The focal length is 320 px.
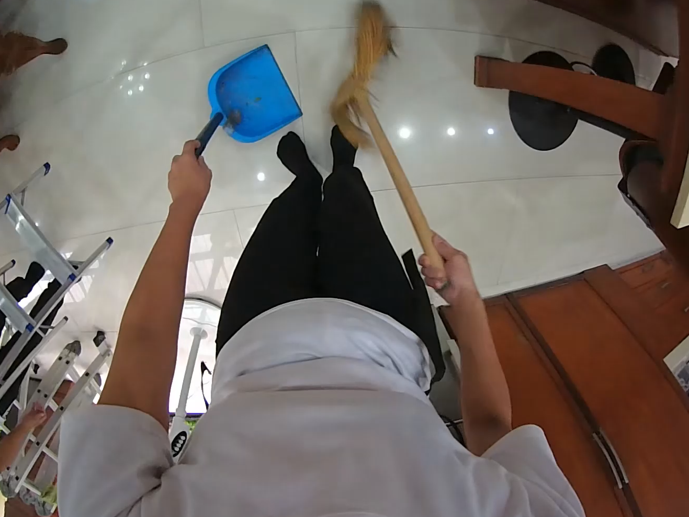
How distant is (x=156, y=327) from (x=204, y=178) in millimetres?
252

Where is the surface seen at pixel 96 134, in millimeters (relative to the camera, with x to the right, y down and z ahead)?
(-1417, -679, 1316)

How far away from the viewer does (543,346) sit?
1.175 m

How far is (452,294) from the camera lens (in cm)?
47.5

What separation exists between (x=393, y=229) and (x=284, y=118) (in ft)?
1.895

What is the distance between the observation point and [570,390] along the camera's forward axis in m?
0.987

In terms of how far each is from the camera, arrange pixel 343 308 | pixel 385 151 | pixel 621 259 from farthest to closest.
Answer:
pixel 621 259 → pixel 385 151 → pixel 343 308

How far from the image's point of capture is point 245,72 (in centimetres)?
83.6

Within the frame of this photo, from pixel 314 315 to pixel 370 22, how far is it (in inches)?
32.31

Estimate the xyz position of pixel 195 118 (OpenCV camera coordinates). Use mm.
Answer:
(-516, -475, 941)

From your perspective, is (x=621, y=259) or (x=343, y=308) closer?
(x=343, y=308)

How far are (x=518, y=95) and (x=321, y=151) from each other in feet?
2.530

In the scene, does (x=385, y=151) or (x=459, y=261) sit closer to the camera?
(x=459, y=261)

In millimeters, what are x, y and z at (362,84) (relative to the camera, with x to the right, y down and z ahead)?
(47, -451, 749)

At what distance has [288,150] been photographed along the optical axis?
102.1cm

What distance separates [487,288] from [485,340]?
1218 millimetres

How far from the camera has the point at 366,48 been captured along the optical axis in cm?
74.7

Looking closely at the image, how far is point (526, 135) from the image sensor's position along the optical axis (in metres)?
1.009

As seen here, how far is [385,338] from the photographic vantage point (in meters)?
0.376

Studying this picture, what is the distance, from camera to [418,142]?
1050mm

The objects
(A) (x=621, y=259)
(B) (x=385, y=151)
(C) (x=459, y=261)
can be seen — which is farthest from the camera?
(A) (x=621, y=259)

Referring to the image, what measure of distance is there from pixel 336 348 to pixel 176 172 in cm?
34.9
